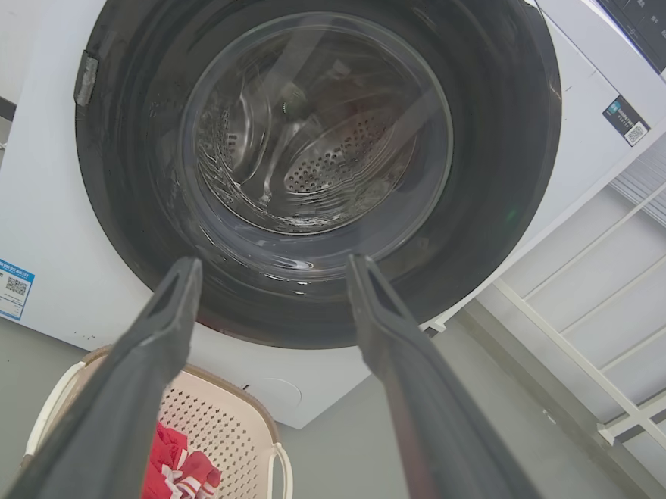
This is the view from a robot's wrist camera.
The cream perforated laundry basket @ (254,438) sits 55.1 centimetres from the camera.
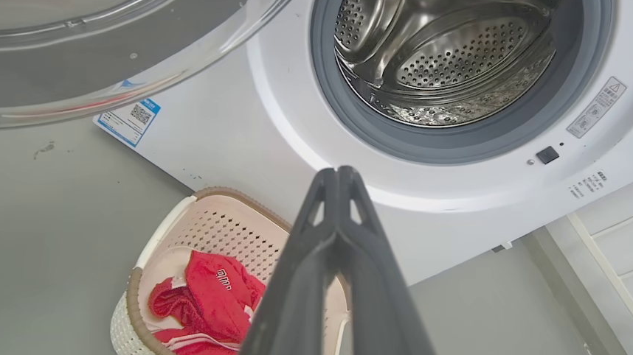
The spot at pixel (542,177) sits 49.3 centimetres from the camera.
